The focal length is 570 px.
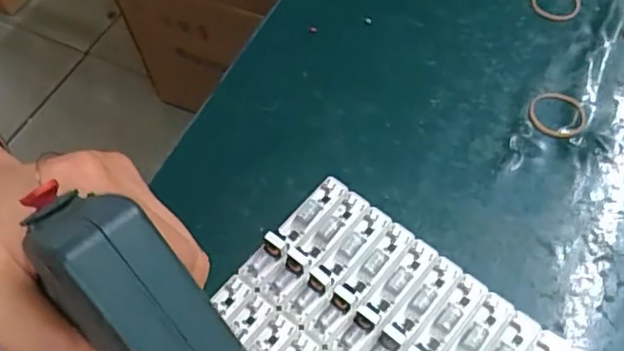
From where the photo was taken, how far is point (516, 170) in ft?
1.037

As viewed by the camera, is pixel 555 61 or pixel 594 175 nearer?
pixel 594 175

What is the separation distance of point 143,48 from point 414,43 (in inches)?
34.96

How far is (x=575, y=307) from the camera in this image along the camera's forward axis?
27.4 centimetres

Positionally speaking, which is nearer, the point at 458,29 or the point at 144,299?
the point at 144,299

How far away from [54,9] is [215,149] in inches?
48.96

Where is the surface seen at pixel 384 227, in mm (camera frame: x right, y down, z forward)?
(39, 28, 303)

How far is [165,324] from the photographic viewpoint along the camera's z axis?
0.517 ft

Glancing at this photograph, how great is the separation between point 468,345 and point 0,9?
58.44 inches

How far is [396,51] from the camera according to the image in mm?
365

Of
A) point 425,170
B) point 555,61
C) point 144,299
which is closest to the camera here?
point 144,299

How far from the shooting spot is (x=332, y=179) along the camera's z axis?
31.7 centimetres

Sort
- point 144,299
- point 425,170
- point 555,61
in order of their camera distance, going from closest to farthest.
point 144,299 < point 425,170 < point 555,61

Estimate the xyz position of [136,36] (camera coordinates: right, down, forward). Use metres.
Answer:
(-0.340, -0.268, 1.122)

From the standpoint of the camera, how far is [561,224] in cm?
29.6

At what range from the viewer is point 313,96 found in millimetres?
353

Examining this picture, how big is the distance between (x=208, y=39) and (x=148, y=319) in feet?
2.914

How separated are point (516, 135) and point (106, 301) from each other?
0.253 meters

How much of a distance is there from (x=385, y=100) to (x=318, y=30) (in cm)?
7.2

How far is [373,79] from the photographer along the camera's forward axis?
35.6cm

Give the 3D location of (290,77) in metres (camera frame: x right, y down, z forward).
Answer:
(-0.013, -0.061, 0.360)

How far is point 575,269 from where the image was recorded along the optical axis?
28.4 cm
